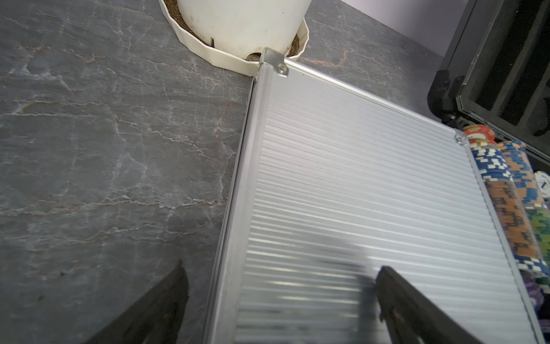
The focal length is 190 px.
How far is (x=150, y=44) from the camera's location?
7.05 inches

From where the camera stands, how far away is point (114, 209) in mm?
124

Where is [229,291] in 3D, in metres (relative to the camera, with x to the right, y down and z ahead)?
(-0.018, 0.044, 0.074)

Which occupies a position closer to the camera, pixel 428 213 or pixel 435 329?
pixel 435 329

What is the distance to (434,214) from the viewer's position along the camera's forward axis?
0.133m

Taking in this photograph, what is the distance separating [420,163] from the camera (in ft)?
0.488

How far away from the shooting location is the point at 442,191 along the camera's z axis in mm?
145

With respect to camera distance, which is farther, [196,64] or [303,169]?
[196,64]

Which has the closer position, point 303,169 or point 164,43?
point 303,169

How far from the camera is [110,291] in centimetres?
10.9

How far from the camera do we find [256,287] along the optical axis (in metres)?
0.079

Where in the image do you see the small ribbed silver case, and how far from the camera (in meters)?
(371, 193), 0.120 meters

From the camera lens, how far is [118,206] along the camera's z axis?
0.411ft

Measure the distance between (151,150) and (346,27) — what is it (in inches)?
13.62

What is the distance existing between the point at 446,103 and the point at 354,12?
23.2cm

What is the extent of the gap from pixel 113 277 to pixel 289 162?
0.120 meters

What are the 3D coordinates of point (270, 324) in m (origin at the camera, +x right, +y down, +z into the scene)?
(-0.002, 0.057, 0.076)

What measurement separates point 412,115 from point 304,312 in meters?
0.170
